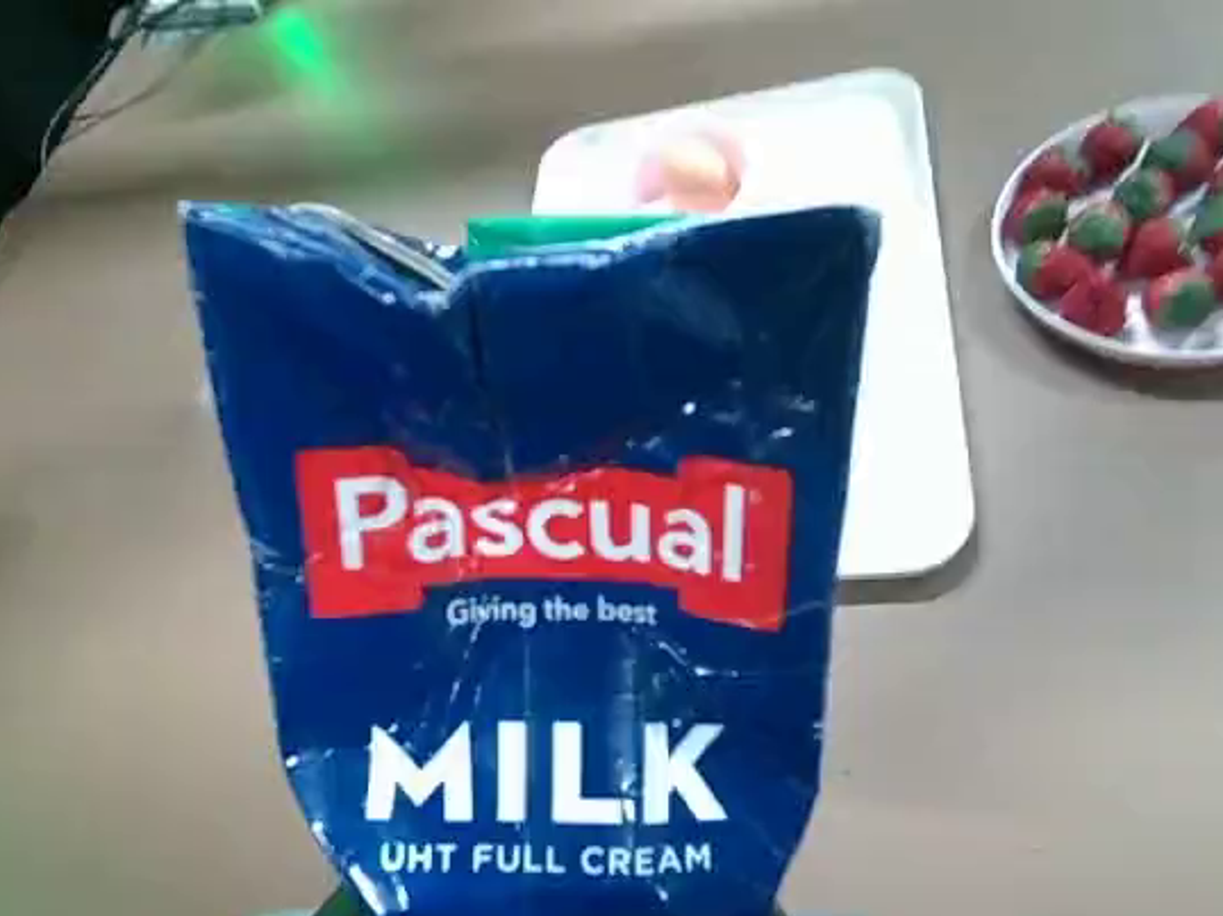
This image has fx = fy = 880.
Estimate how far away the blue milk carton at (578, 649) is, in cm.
8.5
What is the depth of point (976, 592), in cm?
42.0
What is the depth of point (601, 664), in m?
0.083
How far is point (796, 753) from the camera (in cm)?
8.5
